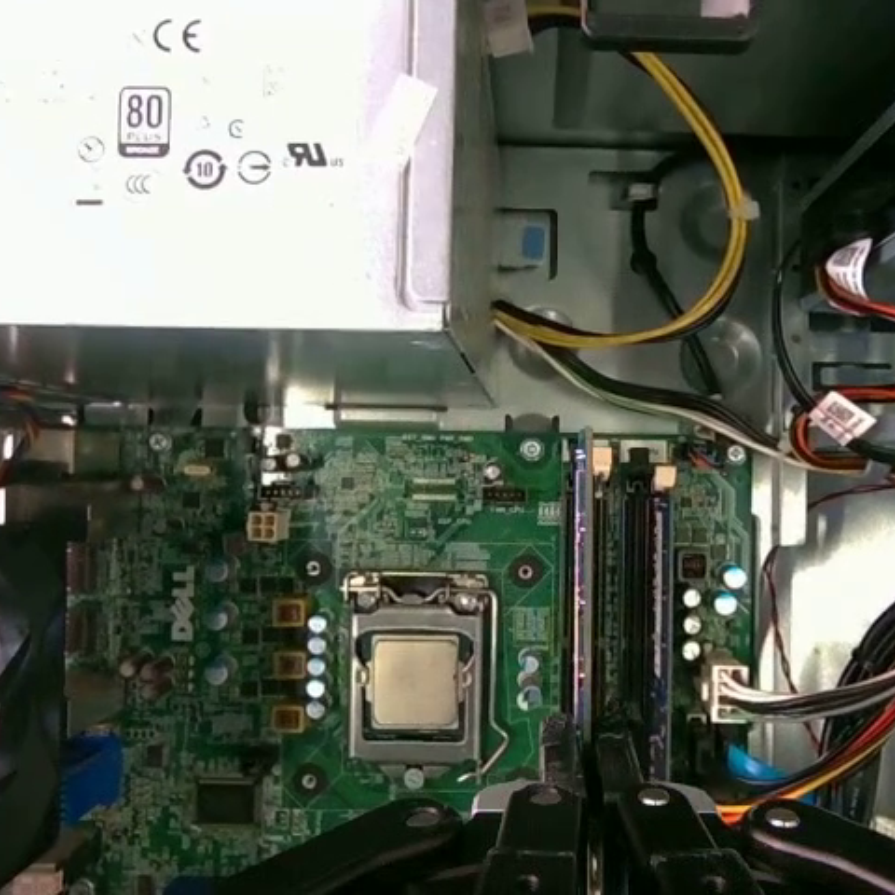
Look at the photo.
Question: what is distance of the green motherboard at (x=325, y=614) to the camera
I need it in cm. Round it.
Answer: I'd say 26 centimetres.

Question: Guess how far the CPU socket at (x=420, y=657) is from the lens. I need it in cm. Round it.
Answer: I'd say 26 centimetres.

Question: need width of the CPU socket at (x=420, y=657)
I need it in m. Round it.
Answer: That'd be about 0.05 metres.

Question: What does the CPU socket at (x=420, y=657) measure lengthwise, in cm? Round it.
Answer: around 7 centimetres

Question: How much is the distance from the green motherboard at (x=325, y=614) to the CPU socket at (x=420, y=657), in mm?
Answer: I'd say 37 millimetres.

